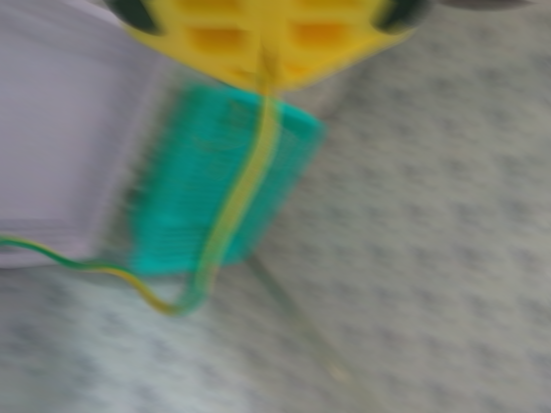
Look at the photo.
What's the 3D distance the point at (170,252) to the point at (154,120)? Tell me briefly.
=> About 24.7cm.
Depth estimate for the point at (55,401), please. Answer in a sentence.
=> The camera is 40.0cm from the point at (55,401).
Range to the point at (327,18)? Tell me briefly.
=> Looks like 6.0cm.
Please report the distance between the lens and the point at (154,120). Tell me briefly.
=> Roughly 53.7cm.
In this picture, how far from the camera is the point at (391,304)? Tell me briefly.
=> 72.9cm from the camera.
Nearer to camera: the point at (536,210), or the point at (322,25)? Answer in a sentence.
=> The point at (322,25) is closer to the camera.
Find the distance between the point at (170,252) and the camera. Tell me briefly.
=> Approximately 65.2cm.
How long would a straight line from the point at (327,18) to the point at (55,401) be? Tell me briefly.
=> About 50.1cm, straight-line.
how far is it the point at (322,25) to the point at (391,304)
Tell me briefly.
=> About 73.6cm, straight-line.
